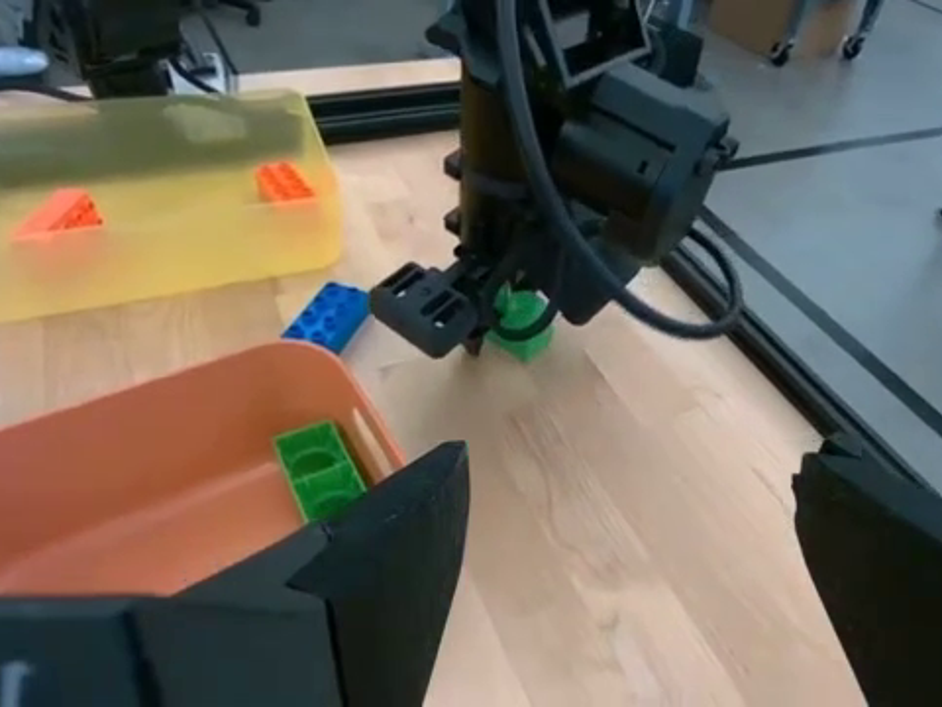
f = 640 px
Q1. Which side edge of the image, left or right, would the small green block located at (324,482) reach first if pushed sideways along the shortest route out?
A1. left

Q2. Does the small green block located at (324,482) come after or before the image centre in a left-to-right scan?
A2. before

